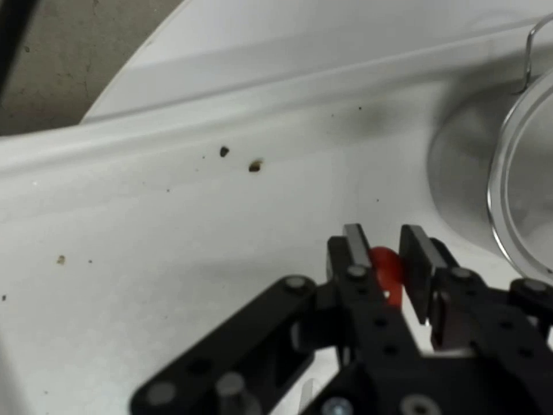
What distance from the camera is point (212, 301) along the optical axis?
239mm

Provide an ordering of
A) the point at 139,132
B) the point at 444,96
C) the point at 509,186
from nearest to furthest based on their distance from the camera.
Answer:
the point at 509,186 < the point at 139,132 < the point at 444,96

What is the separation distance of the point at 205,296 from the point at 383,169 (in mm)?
122

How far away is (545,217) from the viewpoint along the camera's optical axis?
0.544 feet

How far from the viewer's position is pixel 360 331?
9.5cm

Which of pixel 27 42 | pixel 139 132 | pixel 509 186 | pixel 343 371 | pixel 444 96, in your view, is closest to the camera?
pixel 343 371

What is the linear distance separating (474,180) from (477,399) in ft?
0.520

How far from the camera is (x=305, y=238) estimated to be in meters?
0.236

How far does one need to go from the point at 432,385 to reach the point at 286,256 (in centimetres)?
16.4

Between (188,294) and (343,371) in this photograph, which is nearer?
(343,371)

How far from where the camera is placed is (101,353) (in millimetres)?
240

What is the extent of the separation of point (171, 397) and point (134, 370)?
0.597 feet

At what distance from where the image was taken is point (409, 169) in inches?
9.16

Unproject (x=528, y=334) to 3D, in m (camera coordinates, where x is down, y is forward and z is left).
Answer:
(0.029, 0.092, -0.057)

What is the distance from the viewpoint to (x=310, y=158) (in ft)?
0.746

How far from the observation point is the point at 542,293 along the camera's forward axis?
0.376 ft

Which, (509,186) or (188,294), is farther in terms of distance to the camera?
(188,294)

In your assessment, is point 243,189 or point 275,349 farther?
point 243,189

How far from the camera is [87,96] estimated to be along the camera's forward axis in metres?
0.925

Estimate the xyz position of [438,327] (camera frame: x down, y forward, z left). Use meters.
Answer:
(0.037, 0.126, -0.049)

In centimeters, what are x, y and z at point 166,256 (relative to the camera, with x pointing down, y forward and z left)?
(2.6, 23.2, 5.9)

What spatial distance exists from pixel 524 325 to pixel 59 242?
8.44 inches

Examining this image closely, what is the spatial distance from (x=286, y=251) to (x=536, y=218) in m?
0.124
